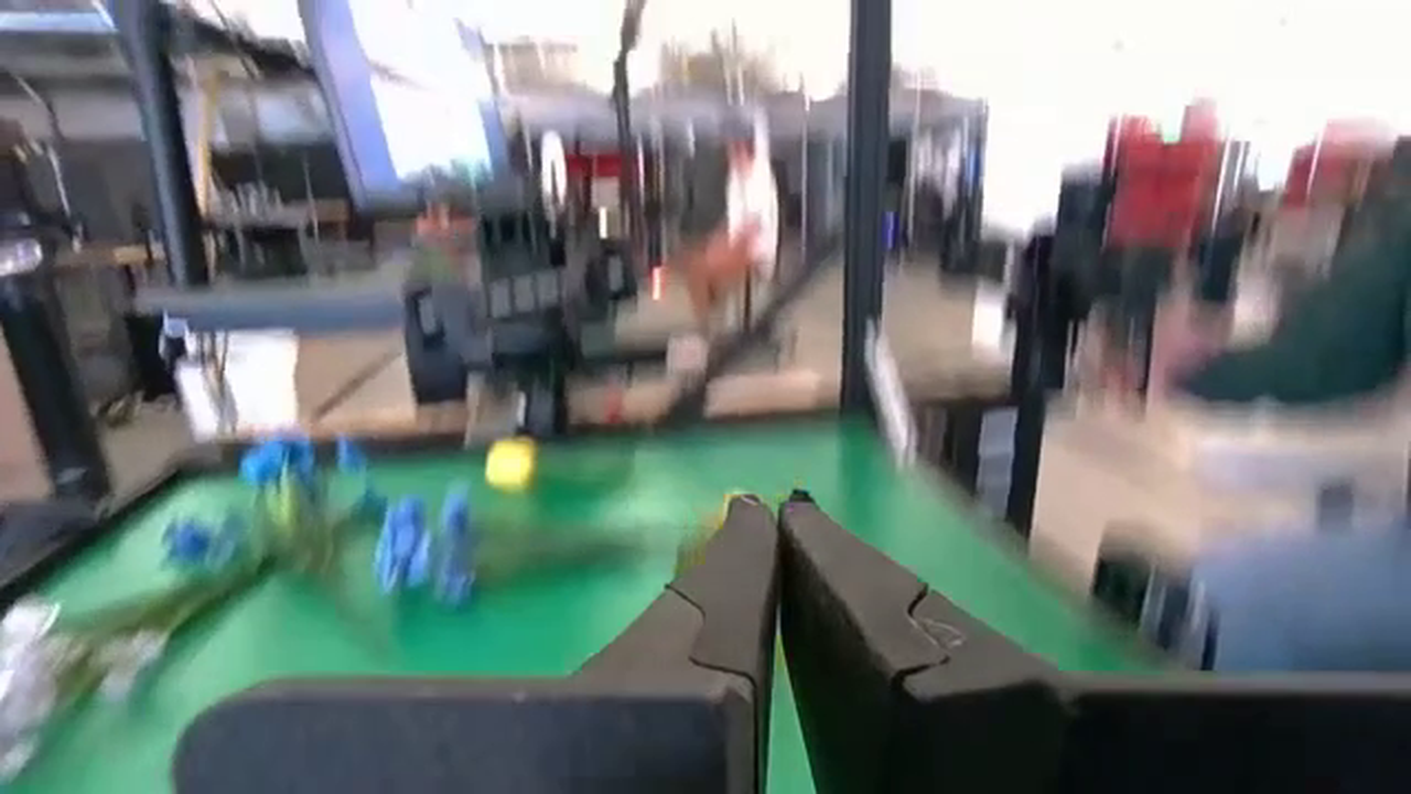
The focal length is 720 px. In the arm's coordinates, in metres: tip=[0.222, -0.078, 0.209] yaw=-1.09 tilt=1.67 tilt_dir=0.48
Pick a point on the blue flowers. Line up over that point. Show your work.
Blue flowers: pixel (419, 537)
Spot straight below the gripper: below the picture
Error right in the picture ≈ -0.208 m
Error up in the picture ≈ 0.350 m
Picture right, in the arm's axes = (cos(yaw), sin(yaw)) = (cos(-1.09), sin(-1.09)) = (0.462, -0.887)
Picture up, in the arm's axes = (-sin(yaw), cos(yaw)) = (0.887, 0.462)
Move = error right × picture right + error up × picture up = -0.208 × (0.462, -0.887) + 0.350 × (0.887, 0.462) = (0.214, 0.346) m
Target = tip + move = (0.222, -0.078) + (0.214, 0.346) = (0.436, 0.268) m
Length of the move = √(0.214² + 0.346²) = 0.407 m
Lined up to begin with (within 0.02 m)? 0.407 ≥ 0.02, so no
